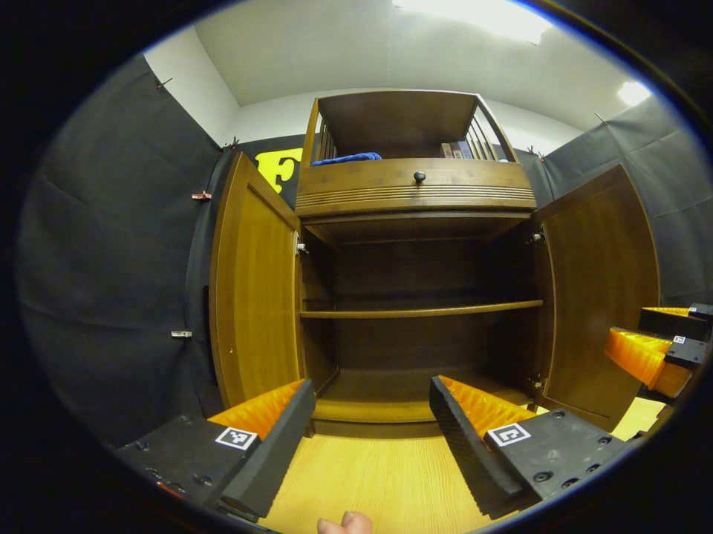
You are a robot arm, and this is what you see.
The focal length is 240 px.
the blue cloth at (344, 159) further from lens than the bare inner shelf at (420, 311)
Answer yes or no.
yes
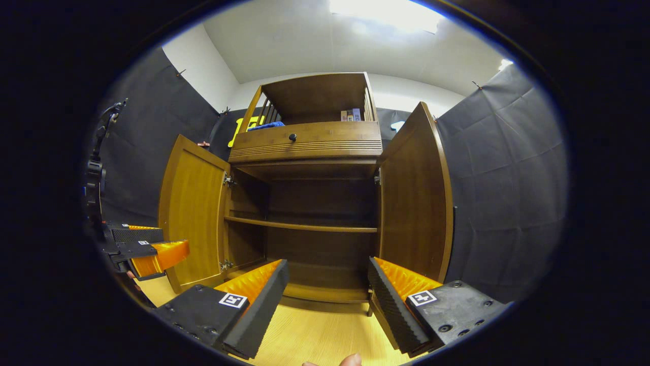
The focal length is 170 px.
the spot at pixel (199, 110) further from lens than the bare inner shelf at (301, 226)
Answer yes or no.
yes
